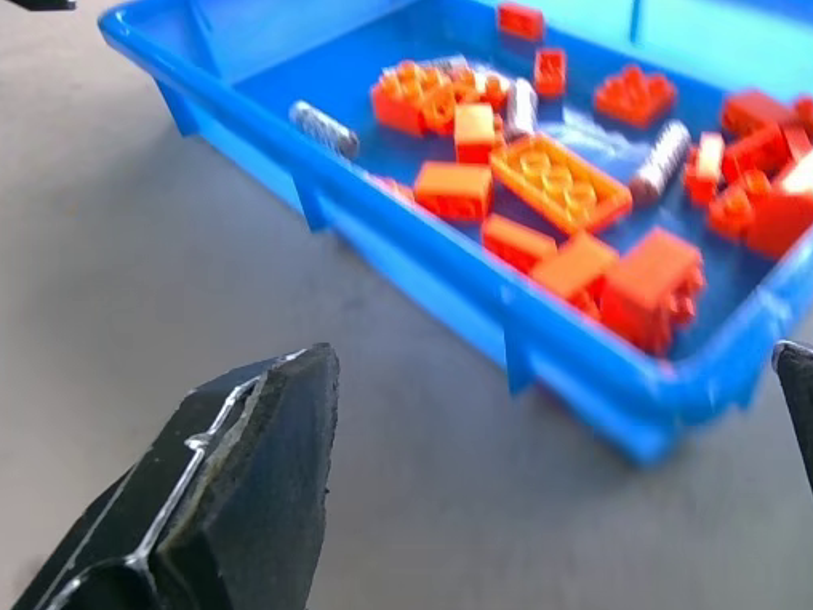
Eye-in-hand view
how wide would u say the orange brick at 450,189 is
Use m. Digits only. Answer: 0.033
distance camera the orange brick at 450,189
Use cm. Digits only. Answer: 26.5
